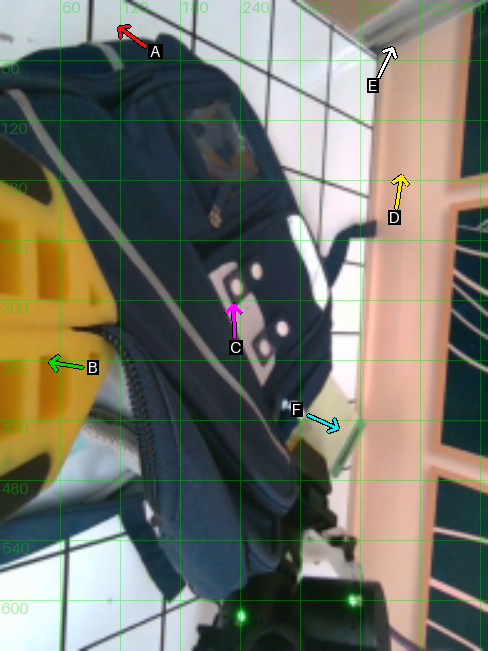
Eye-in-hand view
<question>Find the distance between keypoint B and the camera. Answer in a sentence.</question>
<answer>The range from the camera to keypoint B is 71 mm.</answer>
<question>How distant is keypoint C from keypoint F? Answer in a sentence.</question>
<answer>The straight-line distance between keypoint F and keypoint C is 269 mm.</answer>
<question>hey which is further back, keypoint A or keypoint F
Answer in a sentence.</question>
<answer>Of keypoint A and keypoint F, the one with the larger depth is keypoint F.</answer>
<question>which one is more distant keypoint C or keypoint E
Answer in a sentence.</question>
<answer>Given keypoint C and keypoint E, the farther one from the lens is keypoint E.</answer>
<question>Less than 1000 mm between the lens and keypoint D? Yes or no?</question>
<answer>yes</answer>
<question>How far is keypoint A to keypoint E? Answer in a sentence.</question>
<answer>As the crow flies, keypoint A to keypoint E is 431 mm.</answer>
